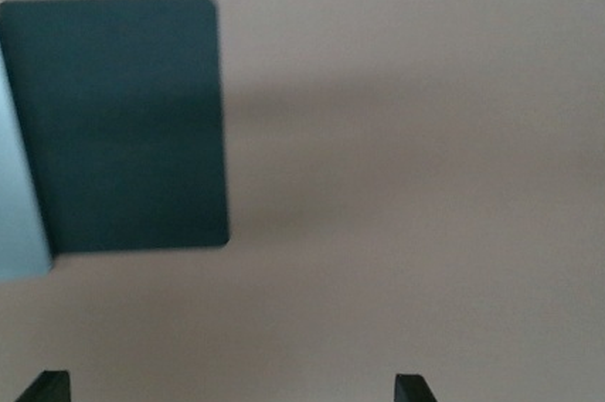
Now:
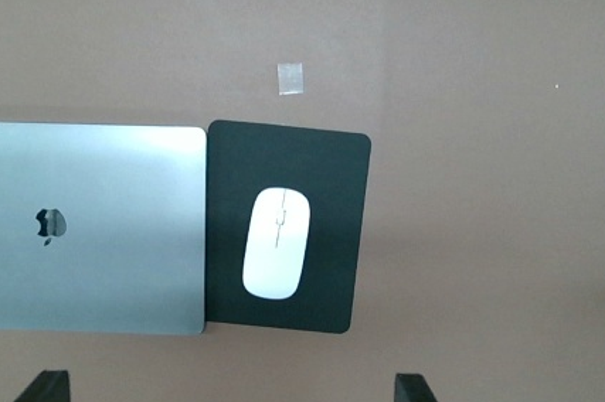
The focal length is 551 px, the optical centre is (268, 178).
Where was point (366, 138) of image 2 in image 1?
[208, 0]
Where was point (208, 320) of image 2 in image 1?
[57, 253]
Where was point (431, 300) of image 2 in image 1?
[322, 194]
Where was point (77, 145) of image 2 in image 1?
out of view
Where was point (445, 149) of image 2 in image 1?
[316, 1]
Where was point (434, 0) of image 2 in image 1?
out of view
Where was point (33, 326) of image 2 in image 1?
out of view
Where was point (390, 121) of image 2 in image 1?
out of view
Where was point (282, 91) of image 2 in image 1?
out of view
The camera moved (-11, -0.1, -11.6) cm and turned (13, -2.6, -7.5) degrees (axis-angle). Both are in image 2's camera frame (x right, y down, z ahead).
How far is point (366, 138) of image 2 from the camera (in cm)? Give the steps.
In image 1: (208, 0)
Lens distortion: small
With the camera's turn undone = (208, 0) rotated by (-13, 2.6, 7.5) degrees = (250, 126)
Disparity in x = 250 − 366 = -116 px
Pixels from centre = 250 − 268 = -18 px
Depth = (focal length × move right − pixels from centre × move ahead) / disparity = (551 × (-11) − (-18) × (-11.6)) / (-116) = (-6061 − 208.8) / (-116) = -6269.8 / (-116) = 54.1 cm
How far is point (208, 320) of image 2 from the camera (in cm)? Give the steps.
In image 1: (57, 253)
Lens distortion: small
With the camera's turn undone = (57, 253) rotated by (-13, 2.6, 7.5) degrees = (58, 355)
Disparity in x = 58 − 208 = -150 px
Pixels from centre = 58 − 268 = -210 px
Depth = (focal length × move right − pixels from centre × move ahead) / disparity = (551 × (-11) − (-210) × (-11.6)) / (-150) = (-6061 − 2436) / (-150) = -8497 / (-150) = 56.6 cm
